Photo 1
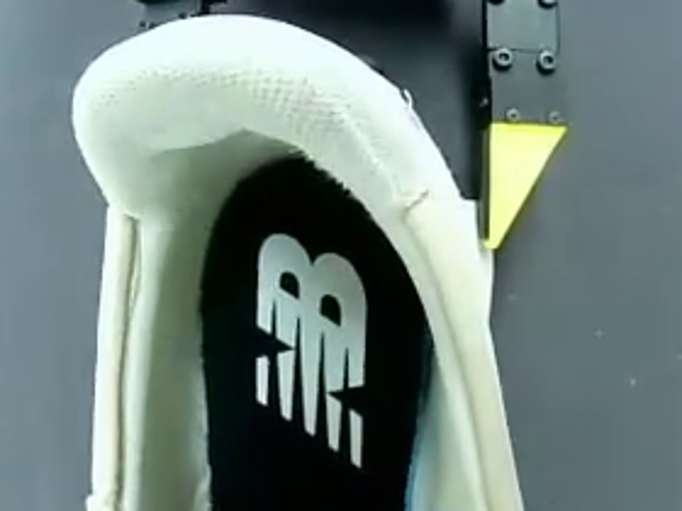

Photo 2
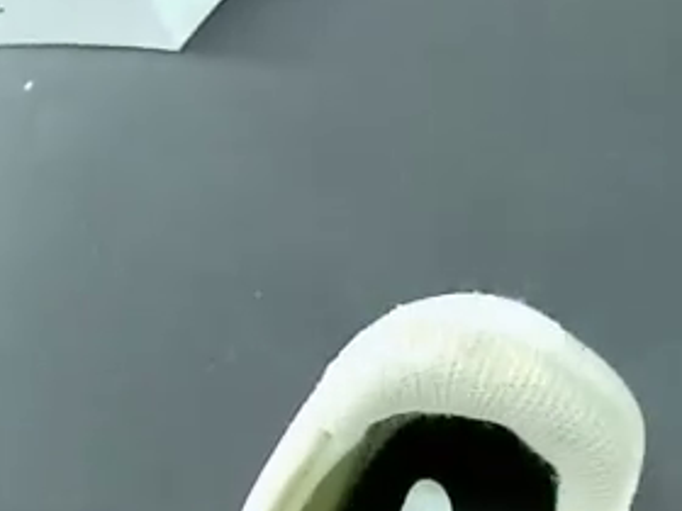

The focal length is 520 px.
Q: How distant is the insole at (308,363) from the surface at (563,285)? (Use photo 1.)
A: around 0.088 m
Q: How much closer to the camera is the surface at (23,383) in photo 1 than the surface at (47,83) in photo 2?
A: 0.069 m
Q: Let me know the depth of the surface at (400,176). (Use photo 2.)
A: around 0.201 m
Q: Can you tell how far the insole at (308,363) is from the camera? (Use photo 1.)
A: around 0.130 m
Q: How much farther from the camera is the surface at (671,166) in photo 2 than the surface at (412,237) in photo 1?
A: 0.116 m
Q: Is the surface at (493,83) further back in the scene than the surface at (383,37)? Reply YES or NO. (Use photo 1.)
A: NO
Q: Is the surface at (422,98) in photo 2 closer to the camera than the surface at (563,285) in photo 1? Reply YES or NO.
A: NO
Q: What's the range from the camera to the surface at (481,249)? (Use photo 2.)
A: around 0.186 m
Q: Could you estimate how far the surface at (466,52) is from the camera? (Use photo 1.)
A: around 0.174 m
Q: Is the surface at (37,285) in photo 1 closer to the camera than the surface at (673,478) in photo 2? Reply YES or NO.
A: NO
